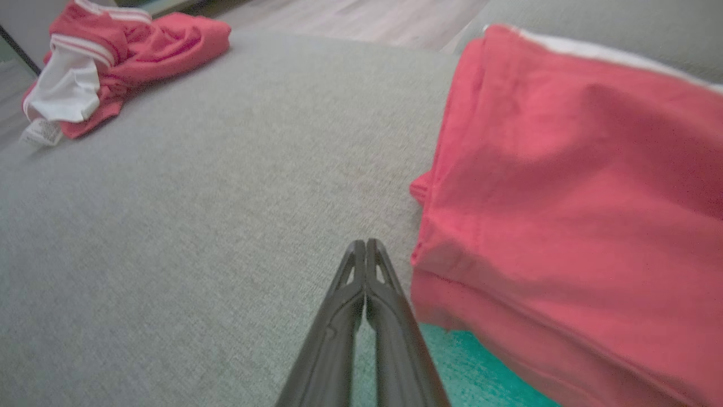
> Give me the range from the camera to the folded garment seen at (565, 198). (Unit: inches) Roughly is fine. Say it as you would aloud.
four inches
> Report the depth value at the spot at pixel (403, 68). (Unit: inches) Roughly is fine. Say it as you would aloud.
ten inches
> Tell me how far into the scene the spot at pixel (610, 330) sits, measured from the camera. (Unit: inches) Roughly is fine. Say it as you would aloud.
three inches
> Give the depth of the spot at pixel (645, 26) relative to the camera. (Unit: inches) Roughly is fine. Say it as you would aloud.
thirteen inches
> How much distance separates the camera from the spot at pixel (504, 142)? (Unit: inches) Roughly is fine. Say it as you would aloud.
four inches
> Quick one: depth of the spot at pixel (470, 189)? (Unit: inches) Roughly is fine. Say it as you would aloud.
four inches
